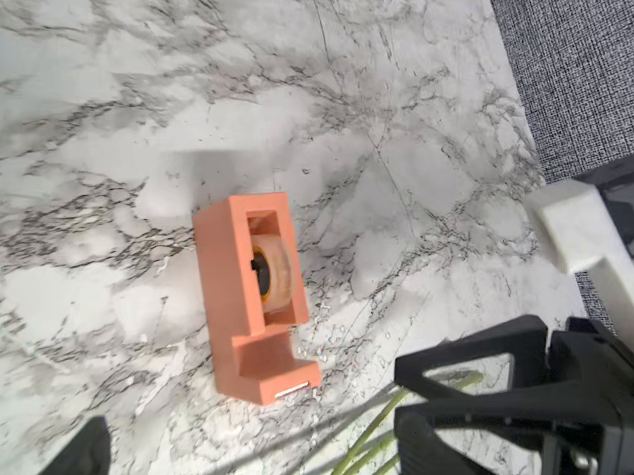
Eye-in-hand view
So is pixel (70,208) further from the camera than 50 cm, would you say? Return a boolean.

false

How far back is pixel (294,133) relative to pixel (100,441), as seen by the camera?

25.1 cm

I want to know how far pixel (571,313) is from the camera.

61.0 cm

Looking at this photo, what's the depth of pixel (139,297)?

23.7 cm

distance camera pixel (413,272)

41.3 cm

How far away from the viewer does pixel (363,89) sit?

41.4 cm

What is the true 3D distance from pixel (571,313) to pixel (413,272)?

31.6 cm

